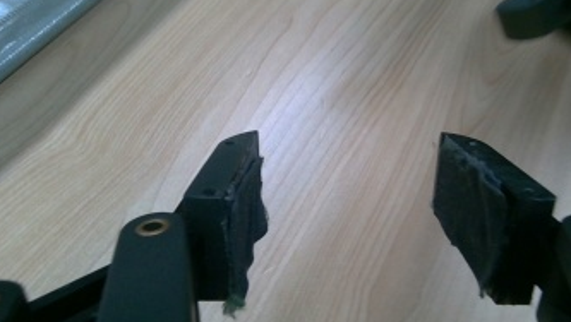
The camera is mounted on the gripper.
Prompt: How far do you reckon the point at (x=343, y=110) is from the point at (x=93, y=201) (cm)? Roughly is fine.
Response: It's about 14 cm.

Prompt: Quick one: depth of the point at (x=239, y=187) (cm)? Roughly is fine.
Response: Estimated at 8 cm.

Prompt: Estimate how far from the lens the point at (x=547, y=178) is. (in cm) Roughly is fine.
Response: Approximately 20 cm.

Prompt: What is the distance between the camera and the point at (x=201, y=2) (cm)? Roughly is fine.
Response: Maybe 24 cm.

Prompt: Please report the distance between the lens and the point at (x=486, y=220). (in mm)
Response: That's 78 mm.

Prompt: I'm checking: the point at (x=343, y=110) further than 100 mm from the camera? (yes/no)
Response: yes

